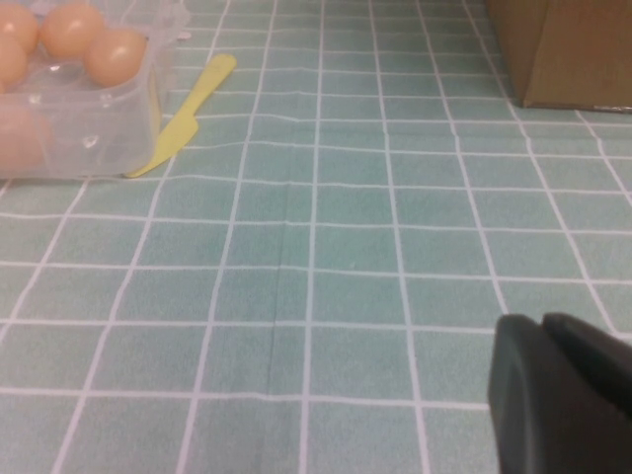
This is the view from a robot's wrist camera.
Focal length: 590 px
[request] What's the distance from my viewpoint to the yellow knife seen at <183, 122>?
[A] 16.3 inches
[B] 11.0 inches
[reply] [A]
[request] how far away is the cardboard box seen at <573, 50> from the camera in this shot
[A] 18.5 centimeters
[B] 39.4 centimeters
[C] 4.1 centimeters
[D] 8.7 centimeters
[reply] [B]
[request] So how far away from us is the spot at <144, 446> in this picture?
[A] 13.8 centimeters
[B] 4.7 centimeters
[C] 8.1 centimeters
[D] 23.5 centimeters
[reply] [D]
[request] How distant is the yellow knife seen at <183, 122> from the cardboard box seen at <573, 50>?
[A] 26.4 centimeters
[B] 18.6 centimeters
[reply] [A]
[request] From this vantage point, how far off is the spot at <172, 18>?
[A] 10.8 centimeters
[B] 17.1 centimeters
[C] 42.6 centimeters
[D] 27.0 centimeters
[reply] [C]
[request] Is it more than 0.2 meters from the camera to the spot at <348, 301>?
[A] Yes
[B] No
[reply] [A]
